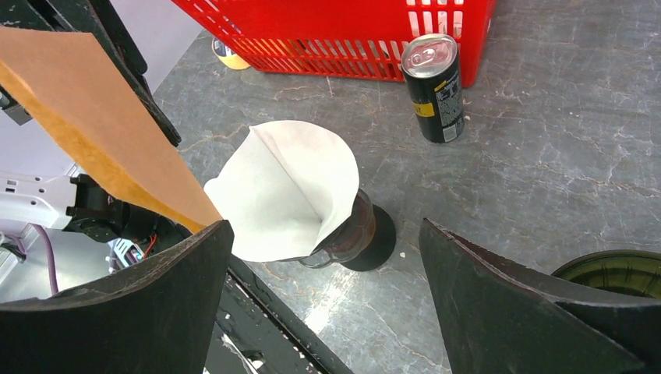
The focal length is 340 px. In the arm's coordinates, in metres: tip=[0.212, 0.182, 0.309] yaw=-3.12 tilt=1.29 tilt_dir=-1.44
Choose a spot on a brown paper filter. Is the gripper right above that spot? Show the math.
Brown paper filter: at (61, 77)
Going straight down, the gripper lands at: (416, 287)
Gap right in the picture ≈ -0.037 m
Gap up in the picture ≈ 0.021 m
Picture right, in the arm's axes = (cos(yaw), sin(yaw)) = (cos(-3.12), sin(-3.12)) = (-1.000, -0.022)
Picture up, in the arm's axes = (-sin(yaw), cos(yaw)) = (0.022, -1.000)
Move = gap right × picture right + gap up × picture up = -0.037 × (-1.000, -0.022) + 0.021 × (0.022, -1.000) = (0.037, -0.020) m
Goal = tip + move = (0.212, 0.182) + (0.037, -0.020) = (0.249, 0.162) m
Length of the move = √(0.037² + (-0.020)²) = 0.042 m
Lined up (within 0.02 m)? 0.042 ≥ 0.02, so no
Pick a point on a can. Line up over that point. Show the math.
Can: at (430, 56)
Going straight down, the gripper lands at: (416, 287)
Gap right in the picture ≈ 0.057 m
Gap up in the picture ≈ 0.204 m
Picture right, in the arm's axes = (cos(yaw), sin(yaw)) = (cos(-3.12), sin(-3.12)) = (-1.000, -0.022)
Picture up, in the arm's axes = (-sin(yaw), cos(yaw)) = (0.022, -1.000)
Move = gap right × picture right + gap up × picture up = 0.057 × (-1.000, -0.022) + 0.204 × (0.022, -1.000) = (-0.053, -0.205) m
Goal = tip + move = (0.212, 0.182) + (-0.053, -0.205) = (0.159, -0.023) m
Length of the move = √((-0.053)² + (-0.205)²) = 0.212 m
Already lined up (within 0.02 m)? 0.212 ≥ 0.02, so no
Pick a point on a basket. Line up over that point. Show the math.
Basket: at (336, 38)
Going straight down, the gripper lands at: (416, 287)
Gap right in the picture ≈ -0.052 m
Gap up in the picture ≈ 0.299 m
Picture right, in the arm's axes = (cos(yaw), sin(yaw)) = (cos(-3.12), sin(-3.12)) = (-1.000, -0.022)
Picture up, in the arm's axes = (-sin(yaw), cos(yaw)) = (0.022, -1.000)
Move = gap right × picture right + gap up × picture up = -0.052 × (-1.000, -0.022) + 0.299 × (0.022, -1.000) = (0.059, -0.298) m
Goal = tip + move = (0.212, 0.182) + (0.059, -0.298) = (0.271, -0.116) m
Length of the move = √(0.059² + (-0.298)²) = 0.304 m
Already lined up (within 0.02 m)? 0.304 ≥ 0.02, so no
